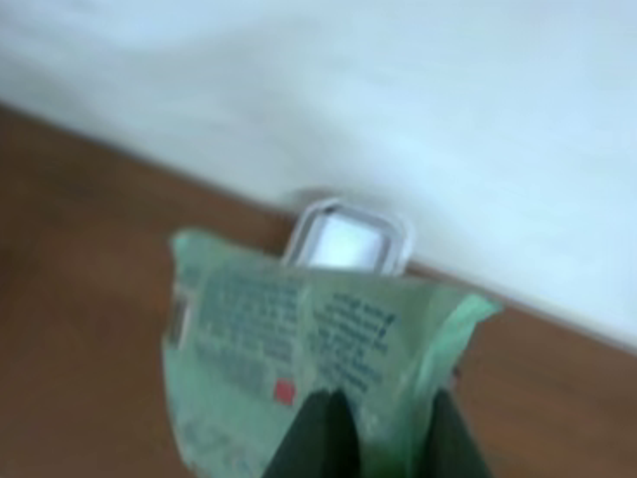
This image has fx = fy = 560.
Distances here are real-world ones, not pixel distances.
Distance (the point at (109, 342), the point at (308, 32))	31cm.
camera range to the point at (16, 298)	52cm.
front-most of the point at (4, 137), the point at (308, 32)	The point at (308, 32).
real distance the point at (4, 137) to the point at (42, 137)	4cm.
